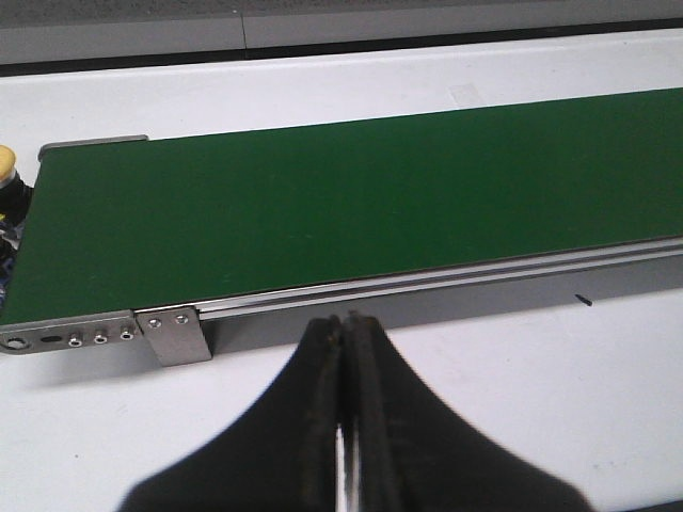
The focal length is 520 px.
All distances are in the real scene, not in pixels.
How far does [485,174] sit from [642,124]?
0.482 ft

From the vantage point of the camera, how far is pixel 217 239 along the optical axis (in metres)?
0.342

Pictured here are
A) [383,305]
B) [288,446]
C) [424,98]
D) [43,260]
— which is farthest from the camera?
[424,98]

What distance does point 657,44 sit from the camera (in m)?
0.622

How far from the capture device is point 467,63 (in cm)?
58.8

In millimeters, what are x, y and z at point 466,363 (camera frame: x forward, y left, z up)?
(367, -87, -92)

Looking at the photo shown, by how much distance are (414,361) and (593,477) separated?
127mm

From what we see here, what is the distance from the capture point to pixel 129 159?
1.264 feet

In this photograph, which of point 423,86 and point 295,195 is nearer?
point 295,195

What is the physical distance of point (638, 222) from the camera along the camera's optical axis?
357 mm

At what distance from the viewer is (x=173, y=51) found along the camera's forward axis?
1.872ft

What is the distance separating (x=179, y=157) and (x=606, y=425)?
1.136ft

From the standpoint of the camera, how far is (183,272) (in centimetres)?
32.5

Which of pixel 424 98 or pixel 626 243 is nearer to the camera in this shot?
pixel 626 243

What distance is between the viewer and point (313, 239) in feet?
1.128

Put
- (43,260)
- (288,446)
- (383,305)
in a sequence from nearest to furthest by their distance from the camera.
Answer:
(288,446), (43,260), (383,305)

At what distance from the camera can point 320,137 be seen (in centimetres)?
40.5

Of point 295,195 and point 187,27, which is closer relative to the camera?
point 295,195

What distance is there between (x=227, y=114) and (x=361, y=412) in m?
0.483

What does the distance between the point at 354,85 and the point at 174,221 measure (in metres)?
0.285

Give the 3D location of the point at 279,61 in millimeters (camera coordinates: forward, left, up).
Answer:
(583, 70, 190)

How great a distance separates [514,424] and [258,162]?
251mm

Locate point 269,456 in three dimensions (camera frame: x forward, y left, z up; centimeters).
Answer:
(6.6, 0.9, -2.8)
